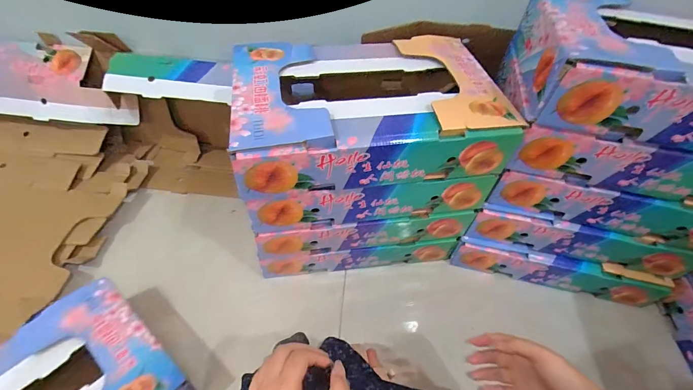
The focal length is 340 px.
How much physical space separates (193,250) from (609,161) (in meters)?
0.762

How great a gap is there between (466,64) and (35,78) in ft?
3.021

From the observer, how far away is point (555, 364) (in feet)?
1.267

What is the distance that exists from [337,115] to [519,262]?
48.9 cm

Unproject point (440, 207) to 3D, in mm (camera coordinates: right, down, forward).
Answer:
(165, 22, 601)

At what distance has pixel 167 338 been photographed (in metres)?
0.614

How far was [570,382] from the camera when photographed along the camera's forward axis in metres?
0.374

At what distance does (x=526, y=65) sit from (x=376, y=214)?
330 millimetres

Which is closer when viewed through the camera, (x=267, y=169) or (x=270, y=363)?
(x=270, y=363)

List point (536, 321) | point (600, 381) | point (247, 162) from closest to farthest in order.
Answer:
point (247, 162) < point (600, 381) < point (536, 321)

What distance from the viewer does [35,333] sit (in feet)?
1.710

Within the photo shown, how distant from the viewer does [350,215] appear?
0.570 m

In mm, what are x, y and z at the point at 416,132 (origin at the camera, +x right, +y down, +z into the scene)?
(93, -82, 455)

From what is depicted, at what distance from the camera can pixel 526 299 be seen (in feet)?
2.377

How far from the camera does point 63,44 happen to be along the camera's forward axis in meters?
0.802

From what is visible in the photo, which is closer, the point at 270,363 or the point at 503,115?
the point at 270,363

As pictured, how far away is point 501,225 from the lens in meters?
0.649

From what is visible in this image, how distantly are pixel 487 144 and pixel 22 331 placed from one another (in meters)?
0.746

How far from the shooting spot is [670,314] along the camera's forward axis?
26.79 inches

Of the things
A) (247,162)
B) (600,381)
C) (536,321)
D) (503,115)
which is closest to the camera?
(247,162)

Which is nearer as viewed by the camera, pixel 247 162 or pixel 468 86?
pixel 247 162

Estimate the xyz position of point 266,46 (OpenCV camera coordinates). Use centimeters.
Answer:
(-12.8, -23.8, 55.1)

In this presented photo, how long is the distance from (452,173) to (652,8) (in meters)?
0.512
